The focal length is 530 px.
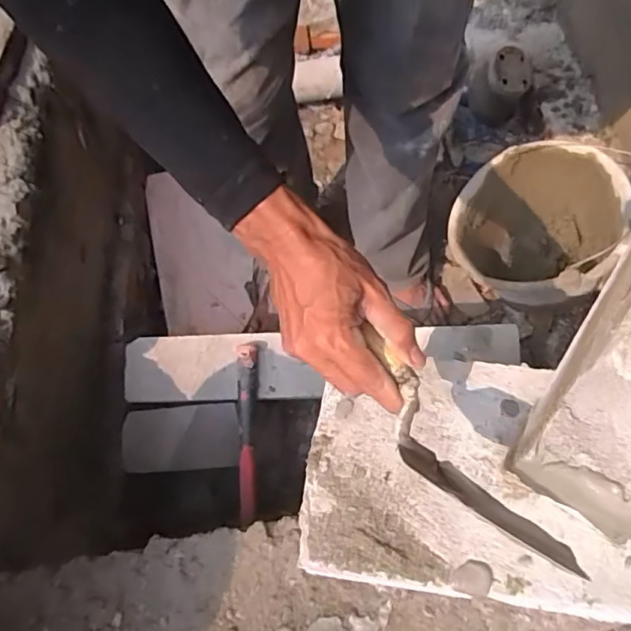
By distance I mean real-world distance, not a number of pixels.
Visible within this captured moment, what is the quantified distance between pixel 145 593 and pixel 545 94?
45.28 inches

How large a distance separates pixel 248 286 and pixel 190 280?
0.123 metres

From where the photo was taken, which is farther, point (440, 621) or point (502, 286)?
point (502, 286)

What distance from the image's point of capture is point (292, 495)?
2.945 ft

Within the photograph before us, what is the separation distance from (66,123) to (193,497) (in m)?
0.647

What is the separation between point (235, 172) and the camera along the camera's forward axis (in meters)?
0.371

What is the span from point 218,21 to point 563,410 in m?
0.499

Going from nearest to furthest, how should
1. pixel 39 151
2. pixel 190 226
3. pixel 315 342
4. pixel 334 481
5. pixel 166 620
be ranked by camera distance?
pixel 315 342, pixel 334 481, pixel 166 620, pixel 39 151, pixel 190 226

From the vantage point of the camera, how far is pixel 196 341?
80.1 centimetres

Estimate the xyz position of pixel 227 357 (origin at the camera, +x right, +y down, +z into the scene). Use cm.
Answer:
(-12.4, 6.4, 78.4)

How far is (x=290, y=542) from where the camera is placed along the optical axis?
499mm

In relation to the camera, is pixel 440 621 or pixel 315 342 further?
pixel 440 621

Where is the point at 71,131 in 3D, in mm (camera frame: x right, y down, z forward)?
(-385, -291, 910)

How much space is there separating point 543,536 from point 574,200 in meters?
0.790

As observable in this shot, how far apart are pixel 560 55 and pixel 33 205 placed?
3.407ft

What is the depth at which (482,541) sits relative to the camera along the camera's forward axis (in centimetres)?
39.4

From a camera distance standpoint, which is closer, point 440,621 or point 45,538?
point 440,621

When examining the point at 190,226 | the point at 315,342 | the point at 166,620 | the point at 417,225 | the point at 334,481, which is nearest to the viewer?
the point at 315,342

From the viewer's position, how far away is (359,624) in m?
0.458

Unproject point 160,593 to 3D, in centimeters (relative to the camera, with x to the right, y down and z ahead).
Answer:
(-14.1, 25.9, 49.0)

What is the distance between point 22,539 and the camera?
0.590m

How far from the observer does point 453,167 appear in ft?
3.674

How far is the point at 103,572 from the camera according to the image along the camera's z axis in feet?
1.637
